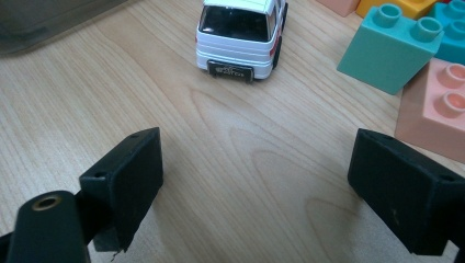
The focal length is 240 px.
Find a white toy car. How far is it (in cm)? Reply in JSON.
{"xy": [239, 35], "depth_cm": 10.4}
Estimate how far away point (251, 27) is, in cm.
10.2
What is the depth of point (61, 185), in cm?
10.0
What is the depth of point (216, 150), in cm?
10.7
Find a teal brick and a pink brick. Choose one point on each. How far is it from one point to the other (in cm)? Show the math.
Teal brick: pixel (393, 46), depth: about 10.3 cm
Pink brick: pixel (438, 107), depth: about 9.4 cm
Difference in the image plane: about 3.0 cm
Depth difference = 10.3 - 9.4 = 0.9 cm
Straight-line distance = sqrt(difference in the image plane^2 + depth difference^2) = sqrt(3.0^2 + 0.9^2) = 3.1 cm
